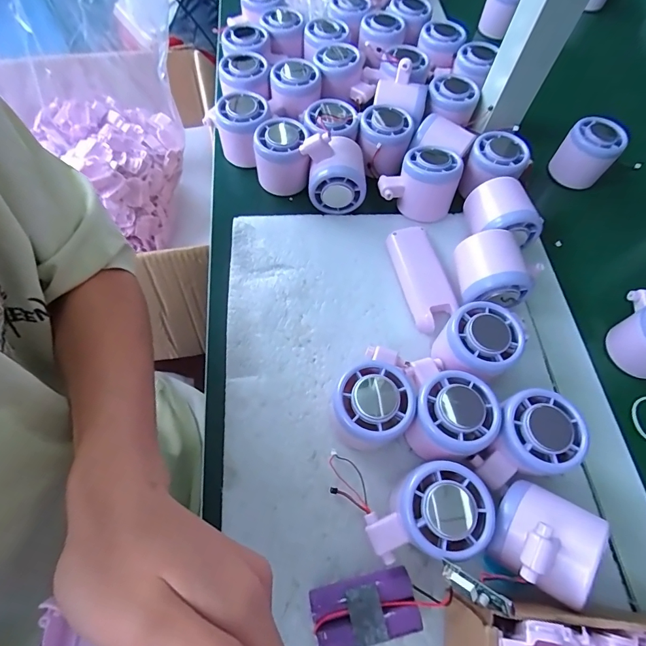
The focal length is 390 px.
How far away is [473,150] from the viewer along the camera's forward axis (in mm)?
403

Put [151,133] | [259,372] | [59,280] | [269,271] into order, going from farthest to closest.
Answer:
[151,133]
[269,271]
[259,372]
[59,280]

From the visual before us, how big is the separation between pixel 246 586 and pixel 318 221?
0.324 m

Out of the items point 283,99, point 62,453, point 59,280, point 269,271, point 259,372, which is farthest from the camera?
point 283,99

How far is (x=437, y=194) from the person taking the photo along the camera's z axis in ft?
1.249

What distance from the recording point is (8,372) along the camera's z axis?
200 millimetres

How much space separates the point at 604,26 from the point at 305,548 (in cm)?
86.5

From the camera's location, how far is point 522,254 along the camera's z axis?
0.372m

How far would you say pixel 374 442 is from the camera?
0.303 meters

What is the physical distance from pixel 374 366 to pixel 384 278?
120mm

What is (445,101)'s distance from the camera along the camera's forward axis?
0.434 metres

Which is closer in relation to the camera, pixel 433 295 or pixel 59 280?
pixel 59 280

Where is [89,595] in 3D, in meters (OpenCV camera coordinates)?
(-0.087, 0.102, 0.146)

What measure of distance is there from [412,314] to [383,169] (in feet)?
0.552

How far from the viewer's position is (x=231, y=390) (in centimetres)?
31.9

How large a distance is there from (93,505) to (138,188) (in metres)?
0.471

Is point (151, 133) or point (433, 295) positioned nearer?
point (433, 295)

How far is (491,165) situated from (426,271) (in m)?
0.129

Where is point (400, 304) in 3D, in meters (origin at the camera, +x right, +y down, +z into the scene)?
(0.071, -0.017, 0.357)

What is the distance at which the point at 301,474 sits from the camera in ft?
0.953

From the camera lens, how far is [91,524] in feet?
0.557

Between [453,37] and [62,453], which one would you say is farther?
[453,37]

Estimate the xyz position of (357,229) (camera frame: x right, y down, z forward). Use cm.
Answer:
(3.6, -9.5, 39.9)
